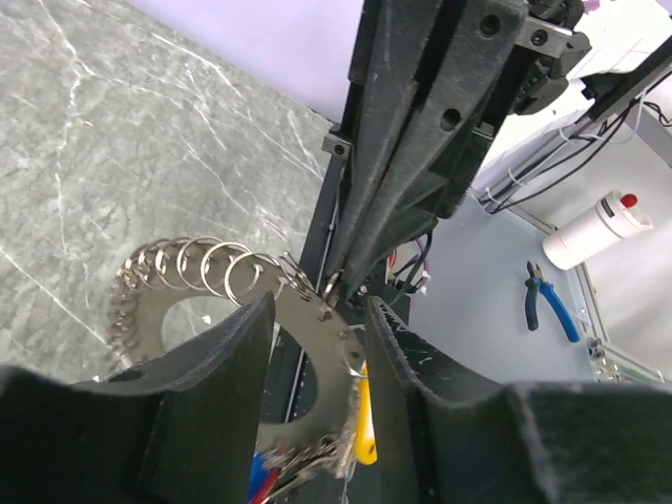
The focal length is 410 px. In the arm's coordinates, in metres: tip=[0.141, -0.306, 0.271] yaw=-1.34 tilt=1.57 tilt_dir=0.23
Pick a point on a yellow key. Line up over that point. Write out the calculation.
Yellow key: pixel (364, 440)
Spot straight below the gripper: (296, 327)
Offset right in the picture ≈ 0.044 m
Offset up in the picture ≈ -0.031 m
Picture right, in the arm's axes = (cos(yaw), sin(yaw)) = (cos(-1.34), sin(-1.34)) = (0.229, -0.973)
Picture up, in the arm's axes = (-sin(yaw), cos(yaw)) = (0.973, 0.229)
Move = offset right * picture right + offset up * picture up = 0.044 * (0.229, -0.973) + (-0.031) * (0.973, 0.229) = (-0.020, -0.050) m
Target = tip + move = (0.141, -0.306) + (-0.020, -0.050) = (0.121, -0.356) m
Length of the move = sqrt((-0.020)^2 + (-0.050)^2) = 0.054 m
Lined up before moving (within 0.02 m)? 0.054 >= 0.02, so no
